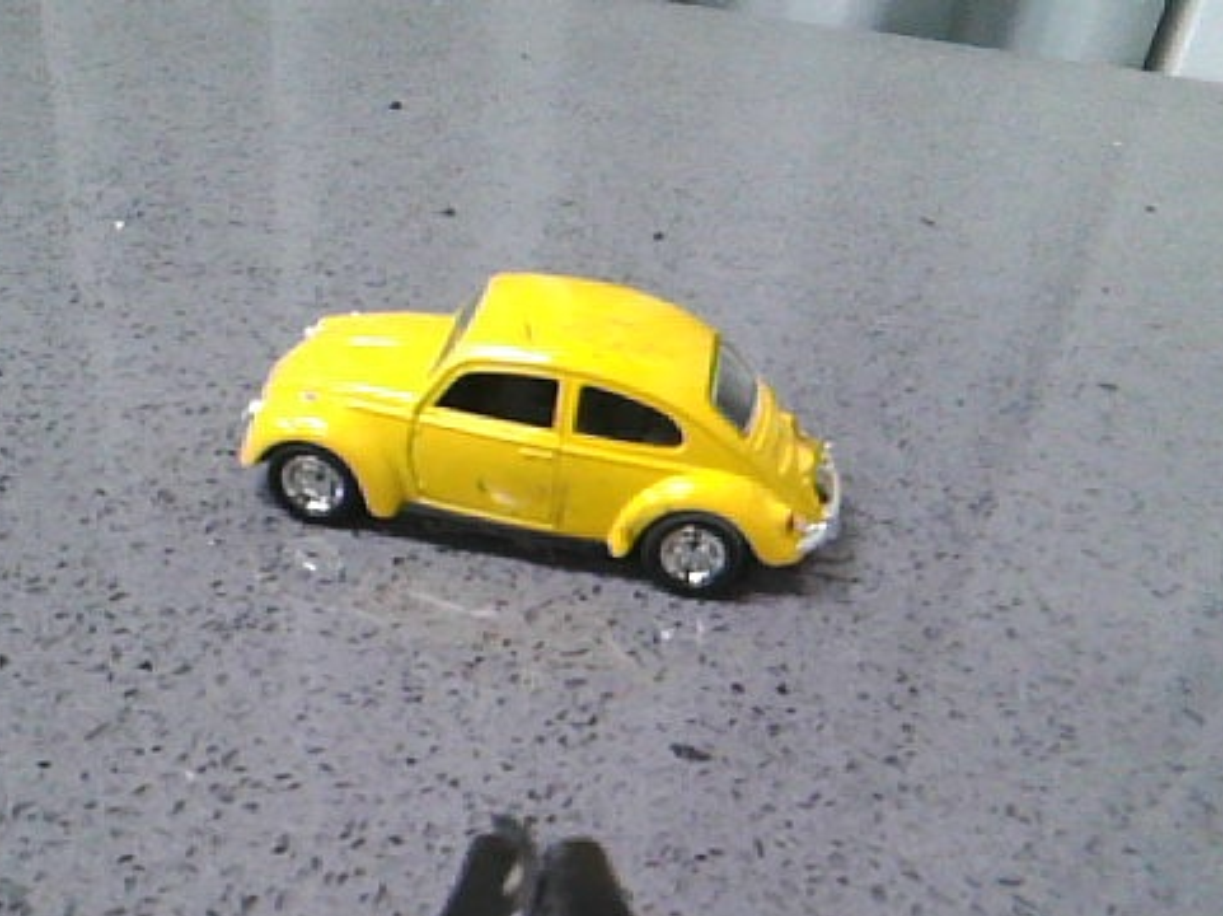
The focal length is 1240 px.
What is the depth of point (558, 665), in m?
0.207
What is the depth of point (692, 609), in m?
0.223
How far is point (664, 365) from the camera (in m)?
0.215
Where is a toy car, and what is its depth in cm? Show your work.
Position in the image: (578, 408)
Opposite edges: (276, 367), (836, 474)
Size in the image = √((836 - 276)² + (474 - 367)²) = 570 px
Actual size ≈ 10.7 cm
Depth = focal length · actual size / size in the image = 1240 · 10.7 / 570 = 23.3 cm
